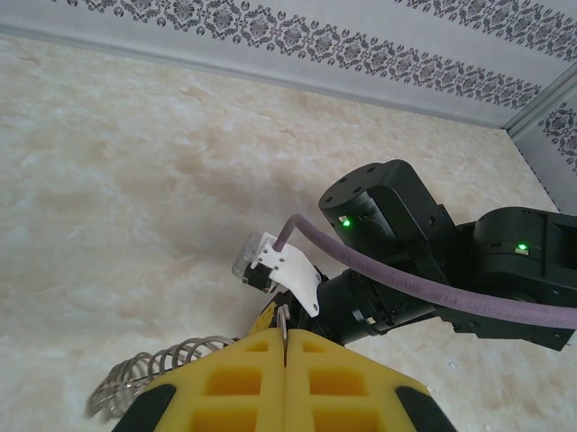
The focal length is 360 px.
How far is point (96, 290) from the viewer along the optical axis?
346mm

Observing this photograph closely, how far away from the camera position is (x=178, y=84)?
0.542 metres

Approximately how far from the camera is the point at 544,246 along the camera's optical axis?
216mm

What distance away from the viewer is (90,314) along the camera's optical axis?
13.08 inches

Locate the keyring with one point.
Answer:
[150, 374]

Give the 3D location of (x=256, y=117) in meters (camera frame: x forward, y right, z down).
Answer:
(0.563, -0.041, -0.161)

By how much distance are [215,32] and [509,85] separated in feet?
2.152

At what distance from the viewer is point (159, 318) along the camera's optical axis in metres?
0.352

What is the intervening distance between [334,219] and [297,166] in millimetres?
288

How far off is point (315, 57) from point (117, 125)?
1.218ft

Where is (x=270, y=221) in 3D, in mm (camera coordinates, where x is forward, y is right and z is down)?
(463, -16, 4)

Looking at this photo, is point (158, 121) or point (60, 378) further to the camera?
point (158, 121)

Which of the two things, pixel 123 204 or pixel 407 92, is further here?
pixel 407 92

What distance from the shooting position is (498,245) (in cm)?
22.9

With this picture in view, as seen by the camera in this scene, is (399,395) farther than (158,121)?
No

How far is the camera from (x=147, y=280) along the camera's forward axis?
36.8 centimetres

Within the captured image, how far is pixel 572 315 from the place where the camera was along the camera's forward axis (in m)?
0.156

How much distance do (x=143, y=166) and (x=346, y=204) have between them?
0.298m
